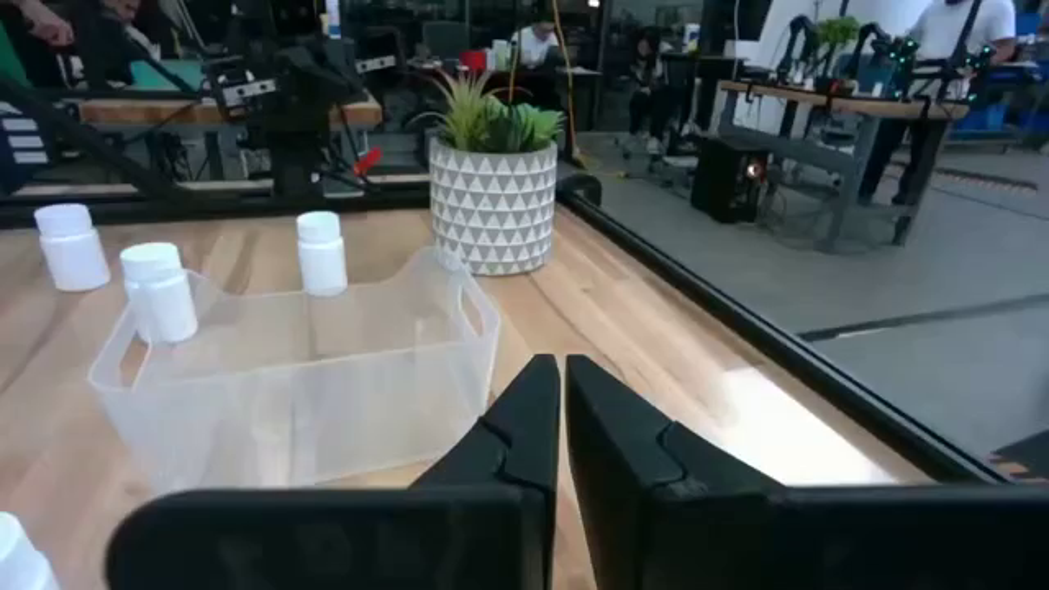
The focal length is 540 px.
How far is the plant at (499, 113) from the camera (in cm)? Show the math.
Actual span: about 11.5 cm
Opposite edges: (448, 112), (563, 116)
Span in the image = sqrt((563 - 448)^2 + (116 - 112)^2) = 115 px
Distance = focal length * actual span / span in the image = 540 * 11.5 / 115 = 54.0 cm
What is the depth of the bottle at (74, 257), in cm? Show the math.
Actual span: about 7.5 cm
Opposite edges: (58, 204), (84, 289)
Span in the image = sqrt((84 - 58)^2 + (289 - 204)^2) = 89 px
Distance = focal length * actual span / span in the image = 540 * 7.5 / 89 = 45.5 cm
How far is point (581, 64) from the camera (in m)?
4.266
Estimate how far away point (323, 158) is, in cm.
68.9
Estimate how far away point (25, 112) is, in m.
0.571
